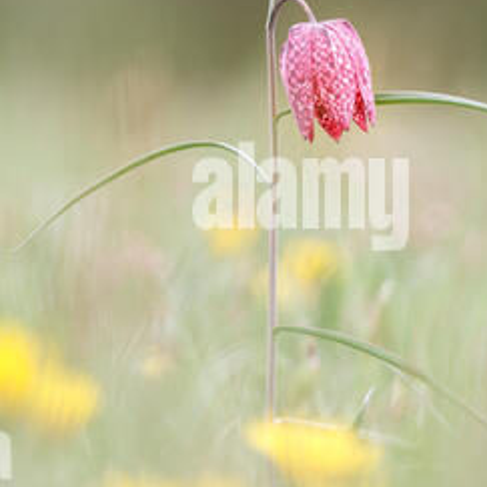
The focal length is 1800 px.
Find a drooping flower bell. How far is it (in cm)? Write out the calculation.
Location: (327, 77)
Edge pixels: (313, 23), (339, 137)
Size in pixels = sqrt((339 - 313)^2 + (137 - 23)^2) = 117 px
True size: about 3.9 cm
Distance from the camera = focal length * true size / size in pixels = 1800 * 3.9 / 117 = 60.0 cm
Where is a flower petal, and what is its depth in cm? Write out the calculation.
Location: (299, 75)
Edge pixels: (297, 25), (303, 137)
Size in pixels = sqrt((303 - 297)^2 + (137 - 25)^2) = 112 px
True size: about 3.8 cm
Distance from the camera = focal length * true size / size in pixels = 1800 * 3.8 / 112 = 61.1 cm
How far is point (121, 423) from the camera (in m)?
0.573
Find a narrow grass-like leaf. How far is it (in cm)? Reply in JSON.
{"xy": [445, 103], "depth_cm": 57.8}
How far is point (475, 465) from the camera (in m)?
0.522
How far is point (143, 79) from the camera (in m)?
0.674
